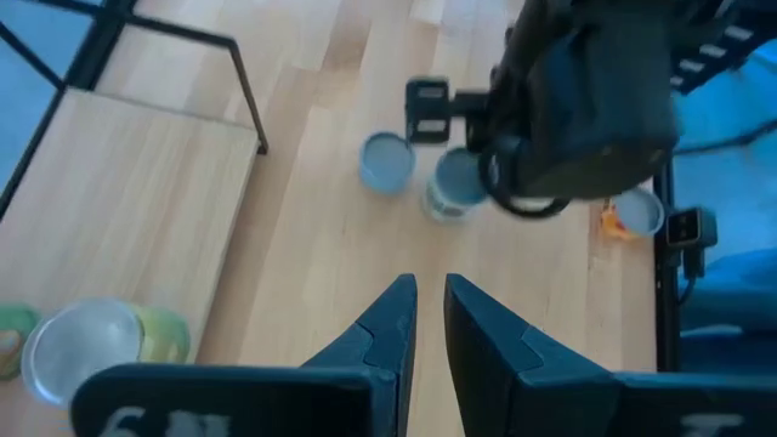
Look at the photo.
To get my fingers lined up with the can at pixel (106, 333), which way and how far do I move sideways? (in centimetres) left 20.2 centimeters
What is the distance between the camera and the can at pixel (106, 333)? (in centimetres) 26.0 centimeters
